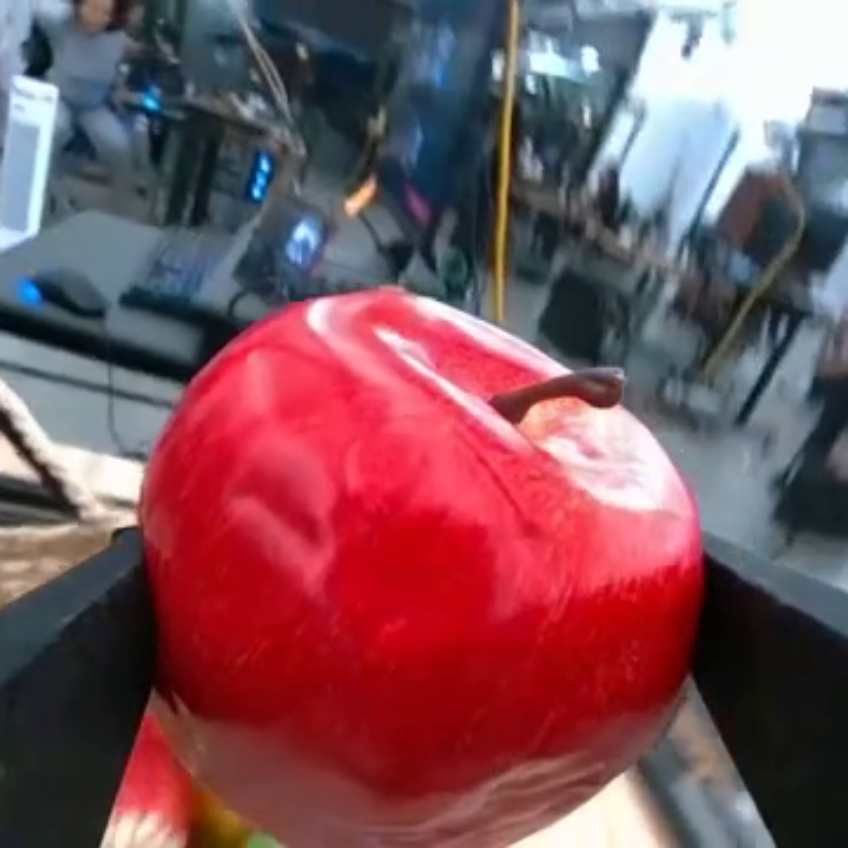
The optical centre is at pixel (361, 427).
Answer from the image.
how far away is the red apple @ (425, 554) from the gripper's fingertips in x, y and z? use centimetres and camera axes x right, y down, z forward, measuring from the fingertips.
Answer: (-0.3, -0.6, -3.1)
